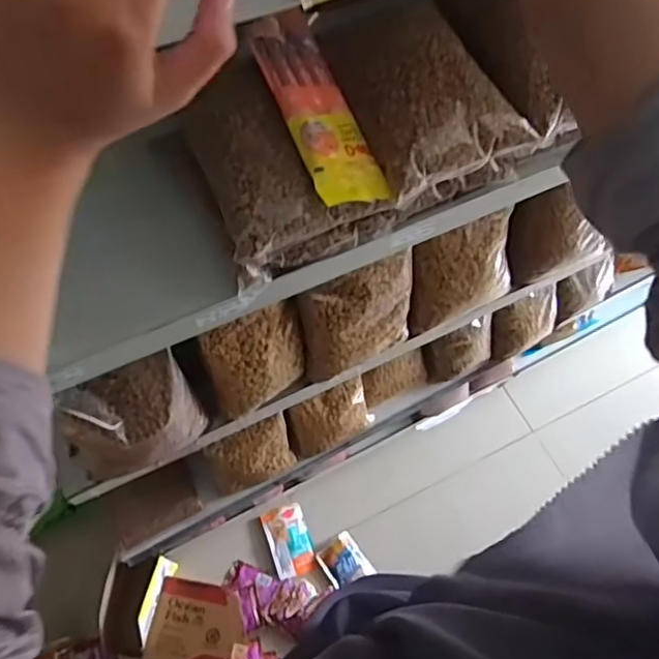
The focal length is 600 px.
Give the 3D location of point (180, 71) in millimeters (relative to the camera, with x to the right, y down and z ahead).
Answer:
(-61, -105, 247)

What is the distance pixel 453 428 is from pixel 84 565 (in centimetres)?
90.7

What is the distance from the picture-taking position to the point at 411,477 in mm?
1548

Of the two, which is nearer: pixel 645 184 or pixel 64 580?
pixel 645 184

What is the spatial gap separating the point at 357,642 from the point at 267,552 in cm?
108.6

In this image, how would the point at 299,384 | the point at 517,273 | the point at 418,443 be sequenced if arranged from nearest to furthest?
1. the point at 299,384
2. the point at 517,273
3. the point at 418,443

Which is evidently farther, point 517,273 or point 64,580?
point 64,580

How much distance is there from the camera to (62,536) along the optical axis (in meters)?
1.266

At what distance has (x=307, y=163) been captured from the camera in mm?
511

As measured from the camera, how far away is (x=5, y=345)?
244 mm

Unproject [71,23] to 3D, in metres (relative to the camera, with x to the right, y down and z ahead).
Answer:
(-0.089, -0.105, 0.208)

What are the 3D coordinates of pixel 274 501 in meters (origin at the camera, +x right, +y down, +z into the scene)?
(-0.129, 0.403, 1.418)

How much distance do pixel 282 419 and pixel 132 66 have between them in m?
0.786

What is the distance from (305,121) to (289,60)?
0.229ft

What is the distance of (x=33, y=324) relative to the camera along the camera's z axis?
258 mm

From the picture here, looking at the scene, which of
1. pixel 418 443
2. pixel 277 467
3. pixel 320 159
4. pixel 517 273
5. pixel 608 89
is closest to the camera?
pixel 608 89

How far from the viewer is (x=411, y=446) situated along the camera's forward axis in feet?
5.069

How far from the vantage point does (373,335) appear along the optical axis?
0.788 m

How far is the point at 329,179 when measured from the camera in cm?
51.0

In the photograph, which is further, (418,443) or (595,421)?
(418,443)

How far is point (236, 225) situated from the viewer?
509mm

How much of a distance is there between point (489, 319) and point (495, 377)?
1.069ft

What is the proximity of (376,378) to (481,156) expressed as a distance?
0.576 m
